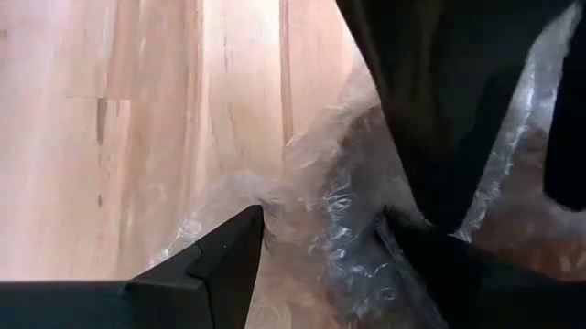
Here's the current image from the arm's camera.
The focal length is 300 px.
Say the depth of point x=118, y=173. approximately 144 millimetres
Point x=171, y=109 is how far from the camera? approximately 153 millimetres
How far from point x=37, y=15 is point x=171, y=109? approximately 84 millimetres
